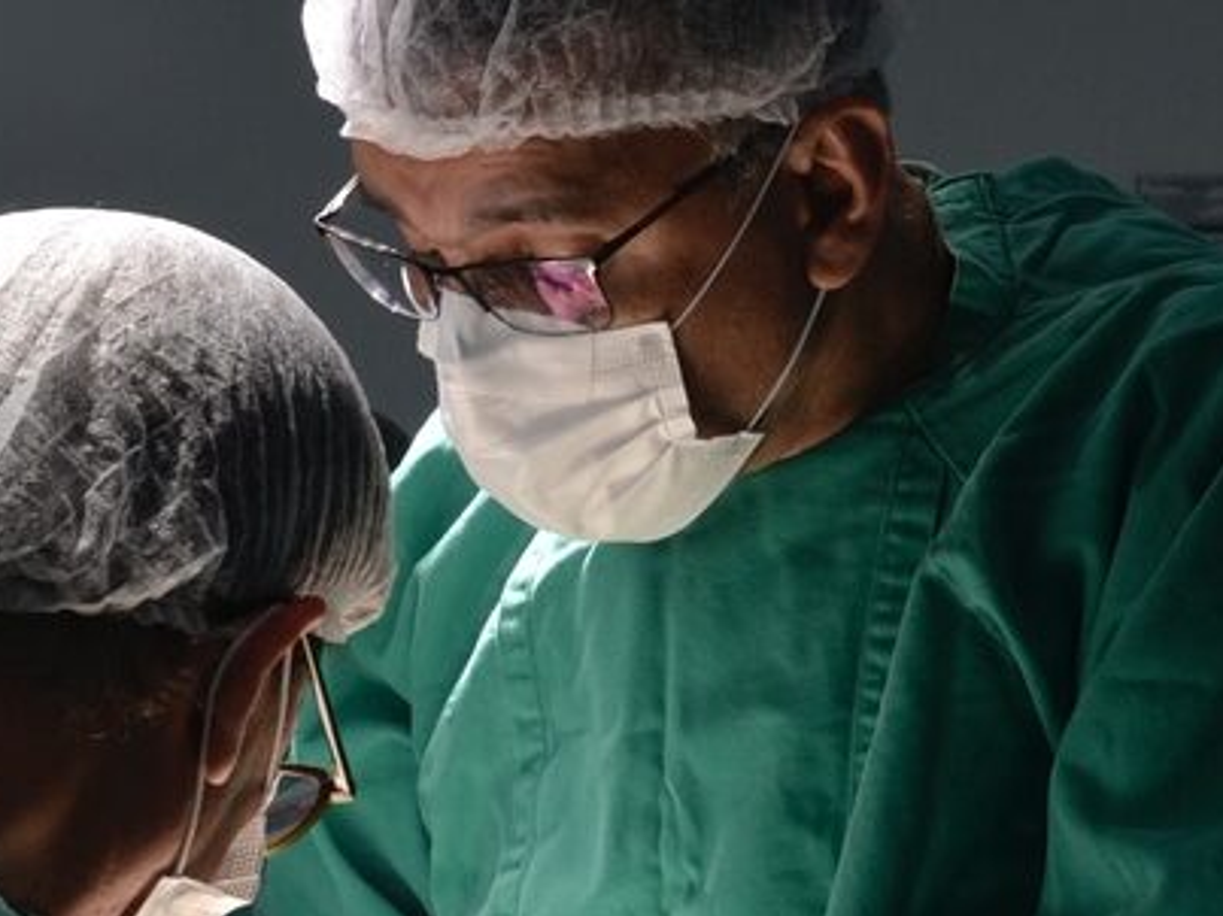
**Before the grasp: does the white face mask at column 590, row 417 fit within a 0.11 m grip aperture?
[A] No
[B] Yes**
[A] No

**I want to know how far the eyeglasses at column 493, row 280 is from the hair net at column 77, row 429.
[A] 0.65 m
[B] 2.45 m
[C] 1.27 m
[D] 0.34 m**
[D] 0.34 m

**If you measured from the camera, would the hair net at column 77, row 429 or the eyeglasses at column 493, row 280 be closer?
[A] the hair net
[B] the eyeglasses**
[A] the hair net

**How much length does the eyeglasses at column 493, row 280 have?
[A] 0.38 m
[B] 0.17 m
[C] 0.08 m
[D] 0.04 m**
[B] 0.17 m

